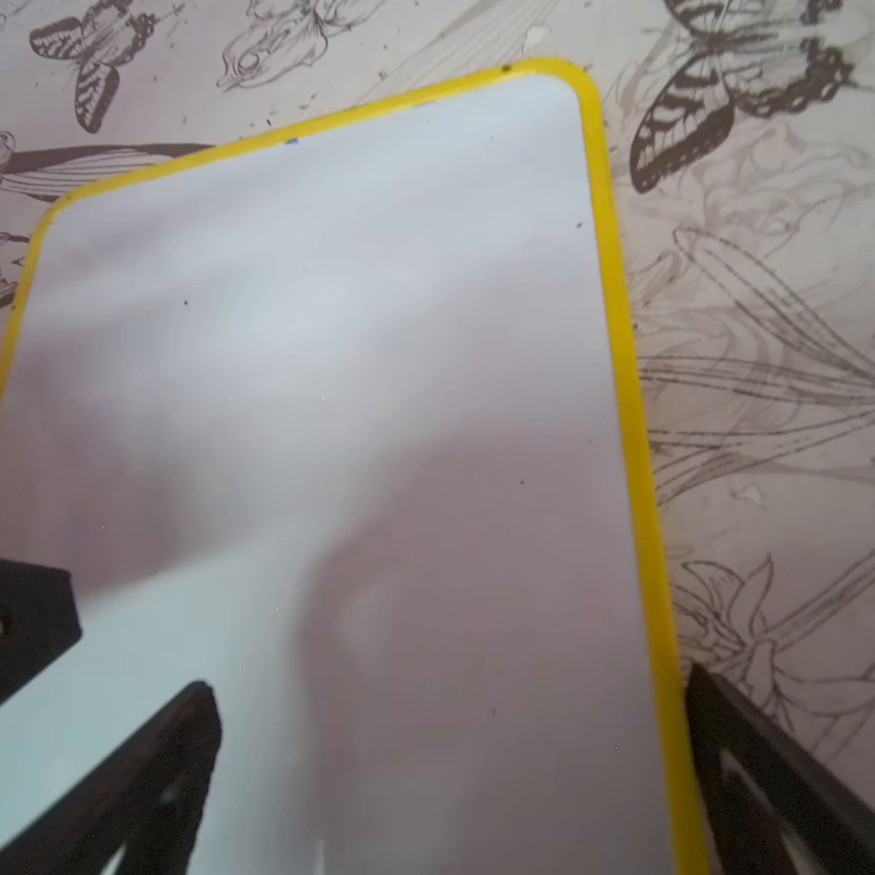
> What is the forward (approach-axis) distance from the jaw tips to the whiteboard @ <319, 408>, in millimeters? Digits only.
65
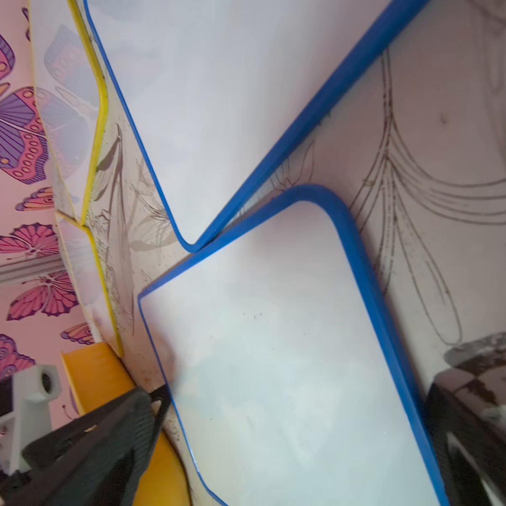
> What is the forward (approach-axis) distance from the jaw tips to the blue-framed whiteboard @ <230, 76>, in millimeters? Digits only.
84
